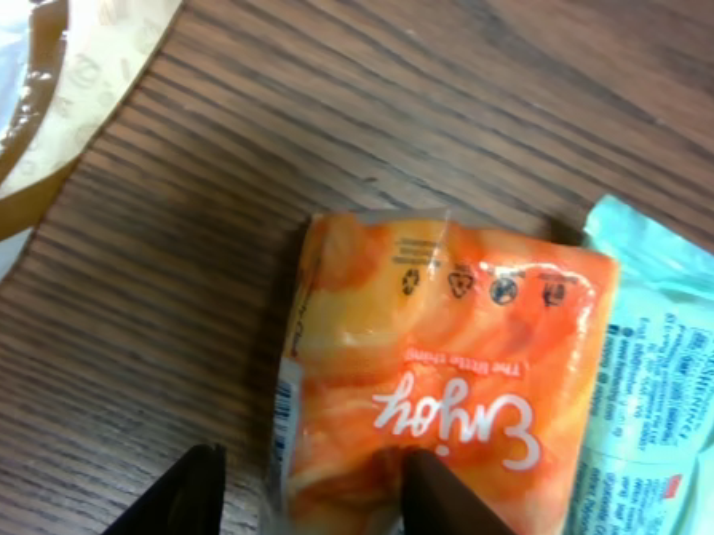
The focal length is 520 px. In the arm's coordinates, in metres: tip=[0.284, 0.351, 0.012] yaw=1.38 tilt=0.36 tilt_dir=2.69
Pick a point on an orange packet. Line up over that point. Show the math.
Orange packet: at (451, 318)
Spot straight below the gripper: (315, 475)
Error right in the image: about 0.021 m
Error up in the image: about 0.030 m
Image right, in the arm's axes = (cos(yaw), sin(yaw)) = (cos(1.38), sin(1.38)) = (0.190, 0.982)
Image up, in the arm's axes = (-sin(yaw), cos(yaw)) = (-0.982, 0.190)
Move = error right * image right + error up * image up = 0.021 * (0.190, 0.982) + 0.030 * (-0.982, 0.190) = (-0.025, 0.026) m
Goal = tip + move = (0.284, 0.351) + (-0.025, 0.026) = (0.259, 0.377) m
Length of the move = sqrt((-0.025)^2 + 0.026^2) = 0.036 m
Lined up before moving (within 0.02 m)? 0.036 >= 0.02, so no
